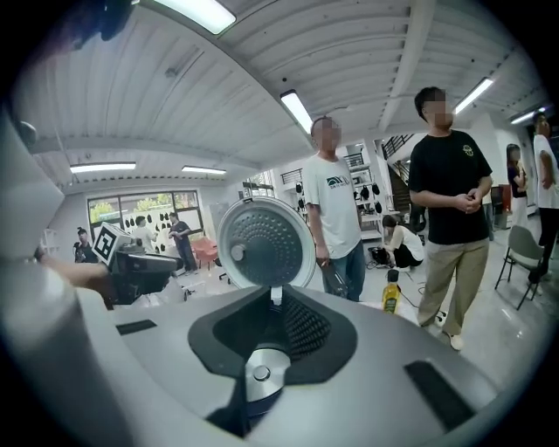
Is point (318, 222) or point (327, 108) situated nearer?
point (318, 222)

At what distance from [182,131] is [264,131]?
5.058ft

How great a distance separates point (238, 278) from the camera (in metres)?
0.353

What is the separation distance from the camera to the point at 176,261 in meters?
0.212

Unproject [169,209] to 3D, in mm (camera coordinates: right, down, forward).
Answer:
(-3349, -325, 3382)

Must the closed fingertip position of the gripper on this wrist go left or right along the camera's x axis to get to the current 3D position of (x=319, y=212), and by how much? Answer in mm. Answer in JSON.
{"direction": "right", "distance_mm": 293}

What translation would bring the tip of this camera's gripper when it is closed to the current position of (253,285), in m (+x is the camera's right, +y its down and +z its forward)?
(-0.063, 0.128, 0.238)

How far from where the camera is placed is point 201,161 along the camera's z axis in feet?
8.800

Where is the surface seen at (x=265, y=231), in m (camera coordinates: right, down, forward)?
(-0.033, 0.027, 0.318)

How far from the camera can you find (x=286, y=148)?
3396 mm

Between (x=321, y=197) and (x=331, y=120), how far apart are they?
1.787 ft

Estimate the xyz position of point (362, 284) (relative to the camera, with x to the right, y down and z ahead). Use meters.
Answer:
(0.764, 0.585, 1.021)

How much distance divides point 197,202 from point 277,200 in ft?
15.666

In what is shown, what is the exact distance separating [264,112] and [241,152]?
4.926 feet

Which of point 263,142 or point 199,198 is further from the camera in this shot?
point 199,198

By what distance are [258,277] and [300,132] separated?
2.881 metres

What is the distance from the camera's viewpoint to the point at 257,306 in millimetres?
82

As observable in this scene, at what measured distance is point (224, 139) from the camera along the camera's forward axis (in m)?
2.351

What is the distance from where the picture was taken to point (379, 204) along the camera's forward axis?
8.264 ft

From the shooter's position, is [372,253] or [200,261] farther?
[200,261]

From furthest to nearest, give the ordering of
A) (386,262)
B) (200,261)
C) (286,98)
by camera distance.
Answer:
(200,261), (386,262), (286,98)

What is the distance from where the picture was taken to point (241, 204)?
32.0 centimetres

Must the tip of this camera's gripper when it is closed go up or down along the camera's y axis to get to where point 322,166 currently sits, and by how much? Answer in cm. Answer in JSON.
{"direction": "up", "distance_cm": 43.0}

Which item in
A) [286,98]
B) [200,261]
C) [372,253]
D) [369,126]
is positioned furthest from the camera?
[200,261]

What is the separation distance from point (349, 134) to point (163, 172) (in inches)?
198.05

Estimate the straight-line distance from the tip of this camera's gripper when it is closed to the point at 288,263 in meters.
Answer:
0.207

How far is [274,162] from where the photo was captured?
12.995 ft
